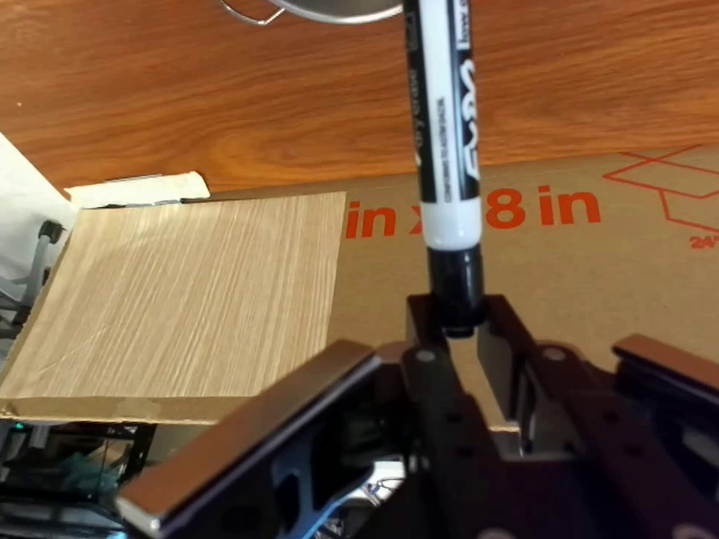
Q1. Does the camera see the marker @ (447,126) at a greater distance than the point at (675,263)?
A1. nope

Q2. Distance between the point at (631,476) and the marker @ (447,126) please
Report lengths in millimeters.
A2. 90

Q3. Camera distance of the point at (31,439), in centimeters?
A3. 189.9

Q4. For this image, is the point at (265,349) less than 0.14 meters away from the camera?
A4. nope

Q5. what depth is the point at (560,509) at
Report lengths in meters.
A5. 0.082

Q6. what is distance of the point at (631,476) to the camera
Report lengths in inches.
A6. 3.2

